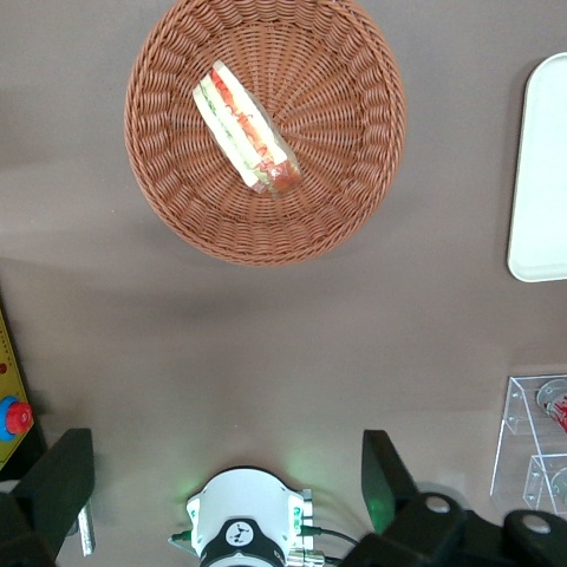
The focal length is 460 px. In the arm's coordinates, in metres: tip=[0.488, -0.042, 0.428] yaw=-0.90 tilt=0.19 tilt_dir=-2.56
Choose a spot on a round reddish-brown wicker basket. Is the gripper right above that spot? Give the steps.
Round reddish-brown wicker basket: pixel (313, 59)
Where the gripper would land: (259, 211)
Gap right in the picture ≈ 0.060 m
Gap up in the picture ≈ 0.164 m
Picture right, in the arm's axes = (cos(yaw), sin(yaw)) = (cos(-0.90), sin(-0.90)) = (0.622, -0.783)
Picture up, in the arm's axes = (-sin(yaw), cos(yaw)) = (0.783, 0.622)
Move = gap right × picture right + gap up × picture up = 0.060 × (0.622, -0.783) + 0.164 × (0.783, 0.622) = (0.166, 0.055) m
Target = tip + move = (0.488, -0.042) + (0.166, 0.055) = (0.654, 0.013) m
Distance to move = √(0.166² + 0.055²) = 0.175 m
Lined up (within 0.02 m)? 0.175 ≥ 0.02, so no
